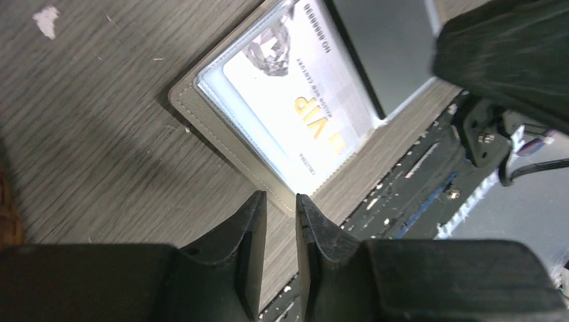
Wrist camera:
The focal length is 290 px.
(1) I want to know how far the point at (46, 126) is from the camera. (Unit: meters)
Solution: 0.114 m
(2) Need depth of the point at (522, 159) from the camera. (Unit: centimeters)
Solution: 30.0 cm
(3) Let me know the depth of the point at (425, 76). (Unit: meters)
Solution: 0.184 m
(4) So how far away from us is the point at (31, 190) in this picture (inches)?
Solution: 4.7 in
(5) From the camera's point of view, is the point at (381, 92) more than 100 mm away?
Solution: yes
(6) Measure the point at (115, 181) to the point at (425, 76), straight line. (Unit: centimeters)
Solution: 18.7 cm
